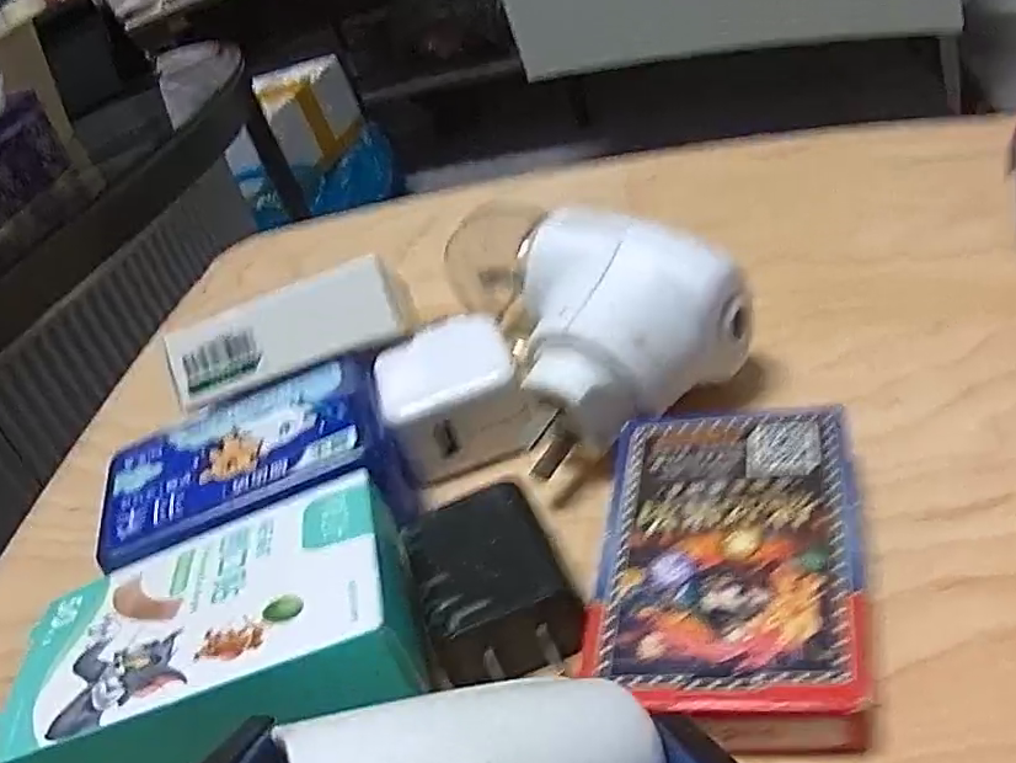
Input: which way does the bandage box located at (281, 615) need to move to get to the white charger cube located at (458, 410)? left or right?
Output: right
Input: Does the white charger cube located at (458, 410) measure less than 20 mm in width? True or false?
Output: false
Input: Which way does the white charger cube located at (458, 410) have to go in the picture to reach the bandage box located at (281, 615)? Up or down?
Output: down
